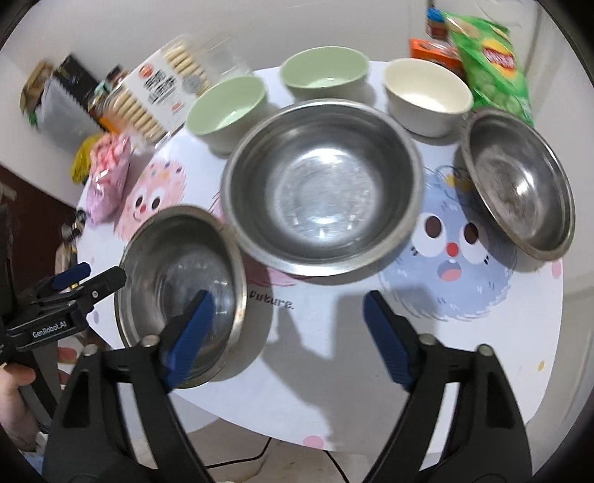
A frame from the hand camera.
Question: Given the round white table at column 334, row 353 and point column 383, row 253, return the one closer to the camera.
Answer: point column 383, row 253

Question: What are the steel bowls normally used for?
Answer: They are used for holding or mixing food.

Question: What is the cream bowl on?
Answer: the white table

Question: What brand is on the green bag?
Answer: Lay's

Question: What's the z-distance of the cream bowl at column 427, row 97 from the camera (meters)? Digits only.
Answer: 0.23

Question: Tell me the depth offset from point column 306, row 172 to point column 124, row 209. I need it in meters. Digits only.
Answer: 0.09

